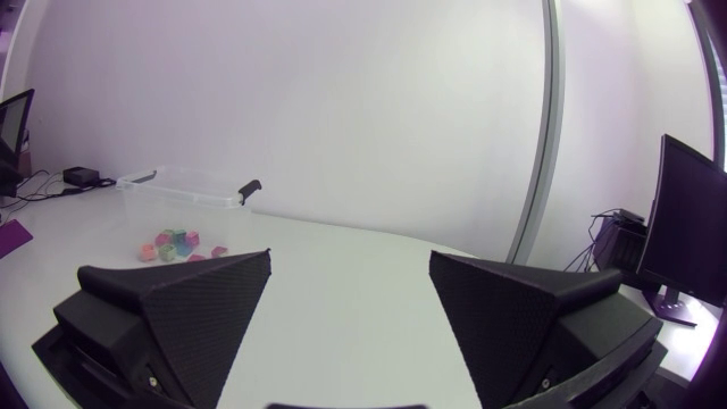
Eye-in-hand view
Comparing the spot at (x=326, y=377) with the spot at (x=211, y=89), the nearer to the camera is the spot at (x=326, y=377).
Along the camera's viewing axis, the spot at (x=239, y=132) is 30.4 inches out.
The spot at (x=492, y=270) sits 2.5 inches from the camera.
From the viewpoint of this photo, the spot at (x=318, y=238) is 28.3 inches away.
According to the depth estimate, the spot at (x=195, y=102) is 29.0 inches from the camera.
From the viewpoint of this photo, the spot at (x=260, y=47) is 27.7 inches away.
